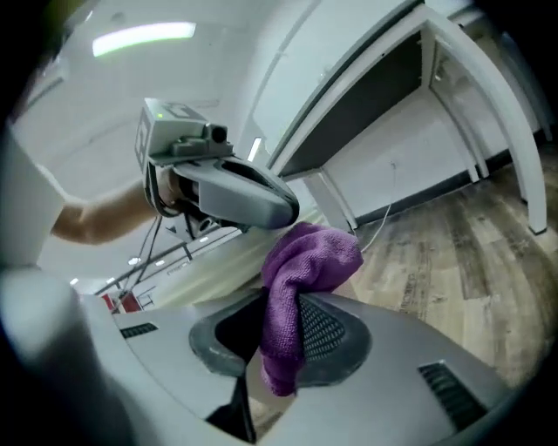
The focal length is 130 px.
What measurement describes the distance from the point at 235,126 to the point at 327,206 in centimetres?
236.5

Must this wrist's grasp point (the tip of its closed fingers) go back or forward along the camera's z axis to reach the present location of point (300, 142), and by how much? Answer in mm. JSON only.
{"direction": "forward", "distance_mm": 424}

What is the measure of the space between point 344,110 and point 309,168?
686 mm

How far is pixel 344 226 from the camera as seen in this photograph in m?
1.239

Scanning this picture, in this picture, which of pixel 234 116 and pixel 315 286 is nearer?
pixel 315 286

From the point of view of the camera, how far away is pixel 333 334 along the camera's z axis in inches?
2.25

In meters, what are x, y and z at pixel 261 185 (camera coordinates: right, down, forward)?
(-0.015, -0.030, 0.099)

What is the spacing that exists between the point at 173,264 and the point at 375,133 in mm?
3071

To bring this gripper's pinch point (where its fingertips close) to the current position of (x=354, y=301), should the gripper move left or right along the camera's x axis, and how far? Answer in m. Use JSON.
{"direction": "right", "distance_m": 0.054}

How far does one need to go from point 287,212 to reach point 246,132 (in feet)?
8.643

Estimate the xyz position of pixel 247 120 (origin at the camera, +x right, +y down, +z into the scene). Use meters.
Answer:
(-0.587, -1.762, 1.852)

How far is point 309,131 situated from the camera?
47.4 cm

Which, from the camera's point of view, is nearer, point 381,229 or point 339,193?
point 381,229

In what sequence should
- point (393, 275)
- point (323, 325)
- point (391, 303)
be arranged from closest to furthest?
1. point (323, 325)
2. point (391, 303)
3. point (393, 275)

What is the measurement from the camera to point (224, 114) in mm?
1982

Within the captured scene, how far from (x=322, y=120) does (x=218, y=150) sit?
53.0 centimetres

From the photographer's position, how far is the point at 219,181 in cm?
8.5

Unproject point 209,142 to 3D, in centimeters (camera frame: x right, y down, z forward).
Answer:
(-7.1, -8.1, 10.8)

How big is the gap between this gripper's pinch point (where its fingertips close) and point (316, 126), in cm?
61.6

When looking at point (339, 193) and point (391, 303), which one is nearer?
point (391, 303)

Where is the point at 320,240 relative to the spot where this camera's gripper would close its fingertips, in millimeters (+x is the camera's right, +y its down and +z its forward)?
(39, -39, 1)

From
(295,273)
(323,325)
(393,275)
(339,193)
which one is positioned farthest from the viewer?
(339,193)

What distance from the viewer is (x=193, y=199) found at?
109 millimetres

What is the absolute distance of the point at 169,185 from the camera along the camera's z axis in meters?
0.097

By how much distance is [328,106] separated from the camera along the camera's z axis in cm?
36.3

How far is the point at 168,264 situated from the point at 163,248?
0.286 m

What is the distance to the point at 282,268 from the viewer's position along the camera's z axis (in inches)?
4.13
